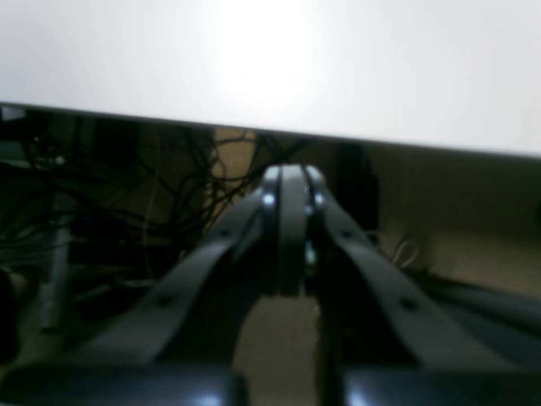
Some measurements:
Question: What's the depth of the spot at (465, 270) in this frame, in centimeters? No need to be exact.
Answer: It's roughly 91 centimeters from the lens.

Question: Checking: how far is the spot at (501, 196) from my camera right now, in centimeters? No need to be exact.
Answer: The depth is 93 centimeters.

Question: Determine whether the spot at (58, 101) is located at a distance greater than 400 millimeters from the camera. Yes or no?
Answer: no

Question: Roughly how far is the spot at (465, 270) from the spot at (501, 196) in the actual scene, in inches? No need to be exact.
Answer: Around 10 inches.

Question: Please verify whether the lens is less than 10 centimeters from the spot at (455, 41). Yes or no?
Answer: no

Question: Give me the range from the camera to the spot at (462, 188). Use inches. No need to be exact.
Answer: 37 inches or so.

